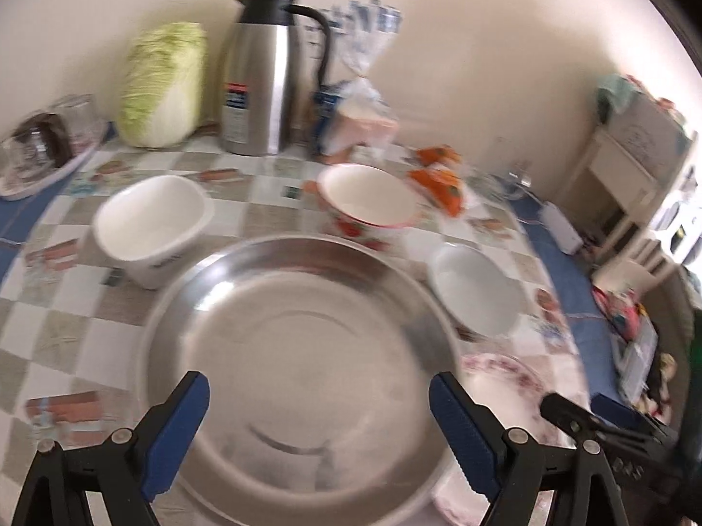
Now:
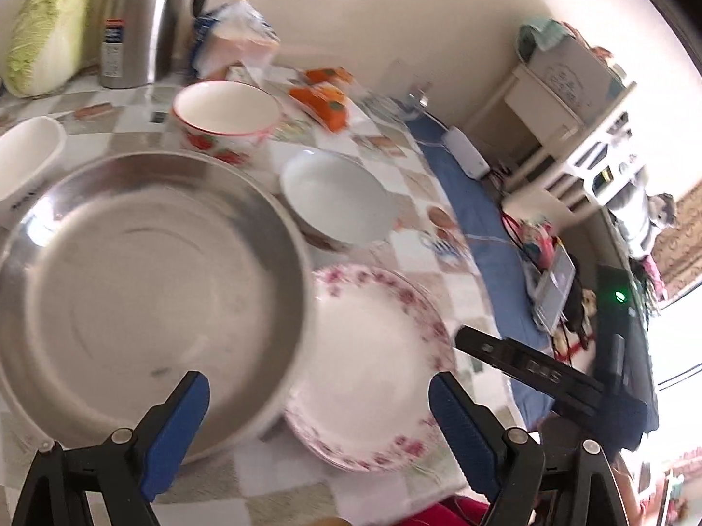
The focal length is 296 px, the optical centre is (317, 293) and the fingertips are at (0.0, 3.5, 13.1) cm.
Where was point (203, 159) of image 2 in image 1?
[363, 250]
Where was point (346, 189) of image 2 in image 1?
[477, 280]
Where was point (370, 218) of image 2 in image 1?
[497, 309]
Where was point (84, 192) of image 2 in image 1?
[241, 267]
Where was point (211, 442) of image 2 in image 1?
[364, 520]
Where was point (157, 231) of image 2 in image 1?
[317, 315]
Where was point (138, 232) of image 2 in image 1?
[297, 315]
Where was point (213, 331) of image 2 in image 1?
[374, 415]
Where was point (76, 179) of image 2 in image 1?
[236, 254]
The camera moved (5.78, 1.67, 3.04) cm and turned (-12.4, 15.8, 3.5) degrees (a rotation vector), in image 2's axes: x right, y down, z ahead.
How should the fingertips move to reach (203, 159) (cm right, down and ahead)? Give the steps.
Same point in image 1: (363, 250)
Lens distortion: too large to triangulate
Estimated depth ≈ 20.7 cm
Right of the camera ≈ -9.1 cm
Down from the camera ≈ -10.7 cm
From the fingertips = (right, down, depth) - fingertips = (-9.1, -10.7, 20.7) - (0.0, 3.5, 13.1) = (-9.1, -14.2, 7.6) cm
Would the fingertips close on that exact spot? no
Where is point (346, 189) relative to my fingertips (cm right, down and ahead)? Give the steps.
Same point in image 1: (477, 280)
Lens distortion: too large to triangulate
Estimated depth ≈ 29.4 cm
Right of the camera ≈ 3.1 cm
Down from the camera ≈ -10.9 cm
From the fingertips = (right, down, depth) - fingertips = (3.1, -10.9, 29.4) - (0.0, 3.5, 13.1) = (3.1, -14.4, 16.3) cm
Would the fingertips close on that exact spot? no
